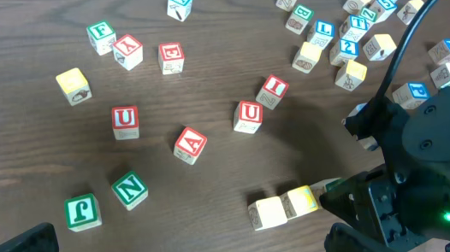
**If the camera pans steadily, which direction, right or left, keeps the green block at [129, 187] in view the longest?
[A] left
[B] right**
[A]

**Left or right: which direction should I push the green block at [129, 187] to widen its gap from the photo's centre line?
[A] right
[B] left**
[B]

